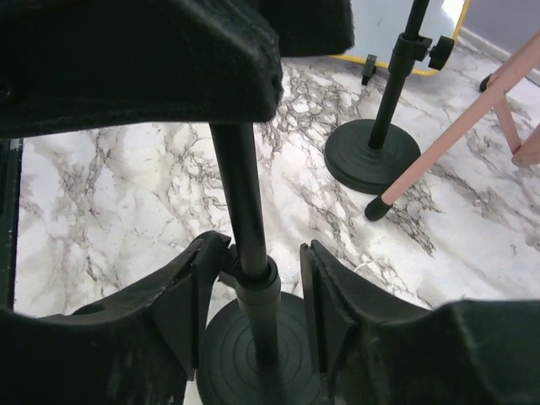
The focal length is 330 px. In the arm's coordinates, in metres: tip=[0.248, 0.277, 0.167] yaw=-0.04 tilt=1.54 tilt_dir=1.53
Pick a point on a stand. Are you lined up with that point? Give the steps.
Stand: at (256, 362)
Spot straight below the gripper: (259, 248)
Offset right in the picture ≈ -0.006 m
Offset up in the picture ≈ -0.016 m
Picture right, in the arm's axes = (cos(yaw), sin(yaw)) = (cos(-0.04), sin(-0.04)) = (0.999, -0.040)
Picture up, in the arm's axes = (-sin(yaw), cos(yaw)) = (0.040, 0.999)
Move = offset right * picture right + offset up * picture up = -0.006 * (0.999, -0.040) + (-0.016) * (0.040, 0.999) = (-0.007, -0.016) m
Goal = tip + move = (0.248, 0.277) + (-0.007, -0.016) = (0.241, 0.261) m
Distance to move = sqrt((-0.007)^2 + (-0.016)^2) = 0.017 m
Lined up (within 0.02 m)? 0.017 < 0.02, so yes
